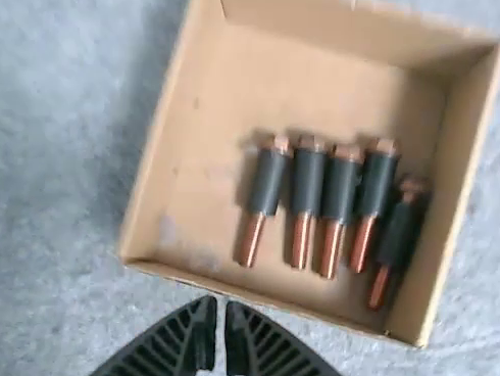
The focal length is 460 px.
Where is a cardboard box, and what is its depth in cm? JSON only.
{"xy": [206, 163], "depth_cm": 26.7}
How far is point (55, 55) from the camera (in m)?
0.275
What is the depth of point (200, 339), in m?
0.108
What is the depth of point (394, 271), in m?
0.253
